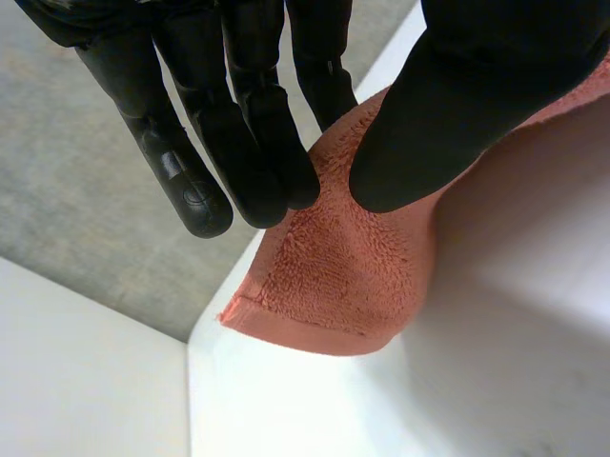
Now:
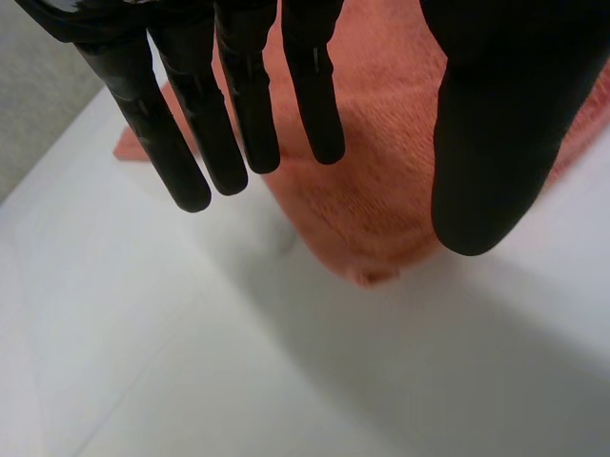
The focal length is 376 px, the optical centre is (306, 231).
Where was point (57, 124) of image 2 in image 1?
[239, 245]
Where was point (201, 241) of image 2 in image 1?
[399, 424]
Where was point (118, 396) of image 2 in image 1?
out of view
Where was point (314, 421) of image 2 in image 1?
out of view
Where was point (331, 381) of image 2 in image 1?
out of view
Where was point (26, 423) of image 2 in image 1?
out of view
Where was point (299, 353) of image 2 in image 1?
out of view
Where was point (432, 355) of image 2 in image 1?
out of view
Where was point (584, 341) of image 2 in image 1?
out of view
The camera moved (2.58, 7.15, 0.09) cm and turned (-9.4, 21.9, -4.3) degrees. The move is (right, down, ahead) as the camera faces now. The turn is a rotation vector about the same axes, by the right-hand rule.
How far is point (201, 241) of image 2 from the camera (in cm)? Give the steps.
Match in image 1: (399, 424)
Lens distortion: small
With the camera's turn undone = (399, 424) rotated by (9.4, -21.9, 4.3) degrees = (240, 350)
Disparity in y = 350 − 241 = 109 px
Pixels from centre = 350 − 231 = 119 px
Depth = (focal length × move down − pixels from centre × move ahead) ÷ disparity = (376 × 7.15 − 119 × 0.09) ÷ 109 = (2688.4 − 10.71) ÷ 109 = 2677.69 ÷ 109 = 24.6 cm
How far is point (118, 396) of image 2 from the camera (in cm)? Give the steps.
Match in image 1: out of view, so can't triangulate
Depth ≈ 21.5 cm
